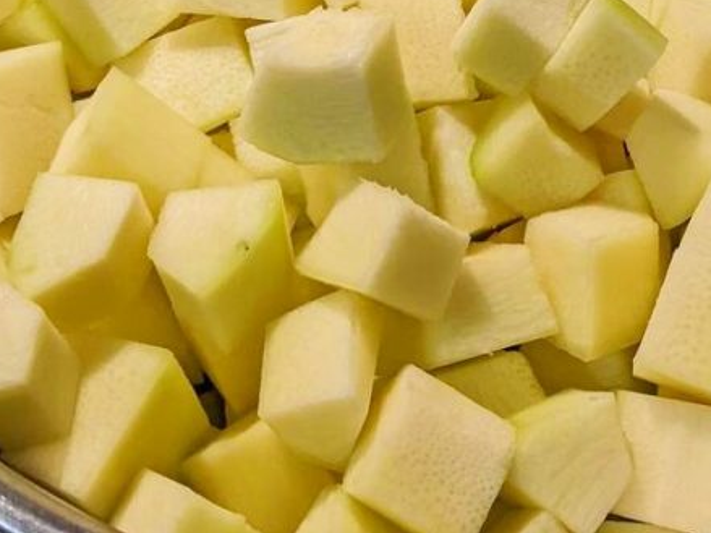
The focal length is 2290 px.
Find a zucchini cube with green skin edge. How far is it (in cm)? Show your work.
Location: (225, 276)
Opposite edges: (219, 188), (238, 413)
Span in pixels = sqrt((238 - 219)^2 + (413 - 188)^2) = 226 px
Actual span: about 4.0 cm
Depth = focal length * actual span / span in pixels = 2290 * 4.0 / 226 = 40.5 cm
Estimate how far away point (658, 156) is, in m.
0.427
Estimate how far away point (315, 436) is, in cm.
39.3
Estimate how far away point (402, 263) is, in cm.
39.6
